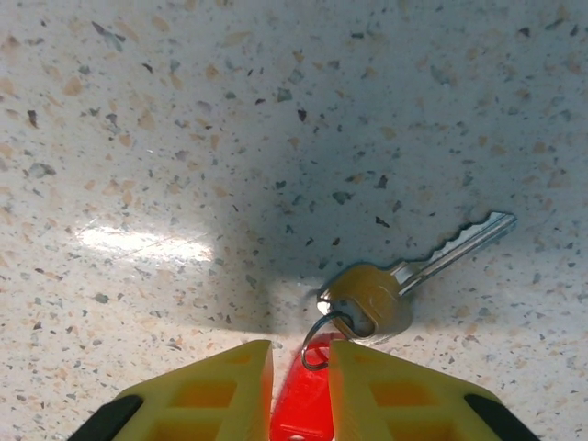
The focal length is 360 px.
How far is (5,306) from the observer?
10.0 cm

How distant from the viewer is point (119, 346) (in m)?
0.105

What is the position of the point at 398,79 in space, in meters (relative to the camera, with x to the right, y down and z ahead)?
(0.021, -0.030, 0.075)

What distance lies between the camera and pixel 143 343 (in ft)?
0.342

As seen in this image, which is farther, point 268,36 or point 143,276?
point 143,276

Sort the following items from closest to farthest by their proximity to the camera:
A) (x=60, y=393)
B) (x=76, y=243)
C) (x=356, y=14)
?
(x=356, y=14), (x=76, y=243), (x=60, y=393)

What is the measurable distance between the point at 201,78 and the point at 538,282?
0.320ft

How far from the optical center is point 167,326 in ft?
0.333

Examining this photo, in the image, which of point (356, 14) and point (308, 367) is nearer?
point (356, 14)

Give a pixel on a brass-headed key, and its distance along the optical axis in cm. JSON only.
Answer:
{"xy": [377, 298], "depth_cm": 9.4}

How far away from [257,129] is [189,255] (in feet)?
0.121

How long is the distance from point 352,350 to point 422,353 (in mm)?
33

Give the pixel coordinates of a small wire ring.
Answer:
(321,339)

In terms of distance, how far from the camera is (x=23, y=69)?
75 mm

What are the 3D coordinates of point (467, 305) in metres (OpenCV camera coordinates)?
(0.047, 0.022, 0.097)

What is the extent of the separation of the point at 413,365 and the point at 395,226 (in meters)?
0.032

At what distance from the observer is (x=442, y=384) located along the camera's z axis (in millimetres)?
67

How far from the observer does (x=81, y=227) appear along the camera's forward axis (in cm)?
8.9

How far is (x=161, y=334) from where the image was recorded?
0.337 ft
